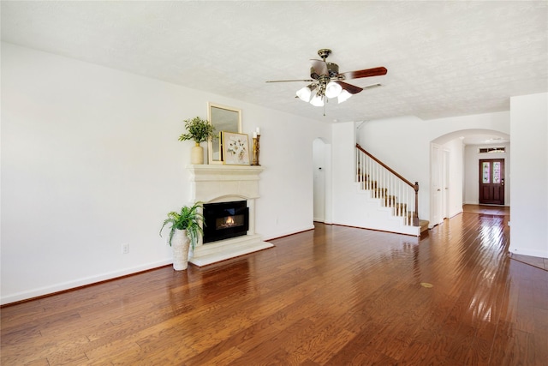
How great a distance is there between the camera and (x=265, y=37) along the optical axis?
2664 millimetres

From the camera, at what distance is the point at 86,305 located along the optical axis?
2.91 metres

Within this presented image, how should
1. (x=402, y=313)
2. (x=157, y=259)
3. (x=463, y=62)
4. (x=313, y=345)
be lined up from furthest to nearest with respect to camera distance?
(x=157, y=259) > (x=463, y=62) > (x=402, y=313) > (x=313, y=345)

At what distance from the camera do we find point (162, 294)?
3176 mm

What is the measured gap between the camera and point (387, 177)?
6867 mm

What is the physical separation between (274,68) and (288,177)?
116 inches

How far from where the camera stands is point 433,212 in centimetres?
707

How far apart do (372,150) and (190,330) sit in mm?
6715

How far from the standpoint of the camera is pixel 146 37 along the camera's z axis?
106 inches

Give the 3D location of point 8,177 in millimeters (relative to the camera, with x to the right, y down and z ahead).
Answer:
(-2742, -53, 2861)

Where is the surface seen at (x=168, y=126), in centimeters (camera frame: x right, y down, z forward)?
(-155, -83, 407)

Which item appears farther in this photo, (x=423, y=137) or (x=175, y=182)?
(x=423, y=137)

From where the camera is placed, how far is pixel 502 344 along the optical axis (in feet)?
7.28

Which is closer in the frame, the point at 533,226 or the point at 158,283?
the point at 158,283

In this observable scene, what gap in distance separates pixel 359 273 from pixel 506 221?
6.75m

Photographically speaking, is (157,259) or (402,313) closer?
(402,313)

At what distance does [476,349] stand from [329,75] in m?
2.67

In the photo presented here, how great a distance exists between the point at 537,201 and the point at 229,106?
5366 mm

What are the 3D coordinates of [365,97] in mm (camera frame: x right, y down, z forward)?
(1569, -1473, 4773)

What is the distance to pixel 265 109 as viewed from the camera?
5492mm

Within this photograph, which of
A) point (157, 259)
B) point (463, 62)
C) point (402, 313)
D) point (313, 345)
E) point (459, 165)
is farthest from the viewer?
point (459, 165)

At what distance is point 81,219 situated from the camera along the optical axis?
3322 millimetres

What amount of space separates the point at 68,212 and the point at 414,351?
377 cm
